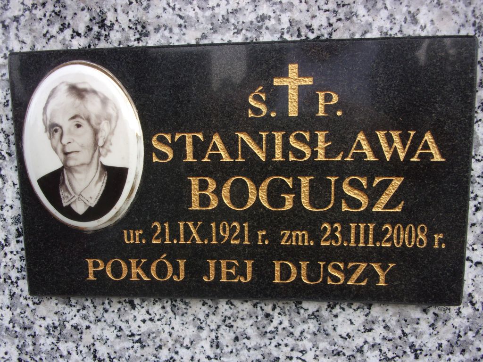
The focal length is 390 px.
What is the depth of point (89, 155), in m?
0.337
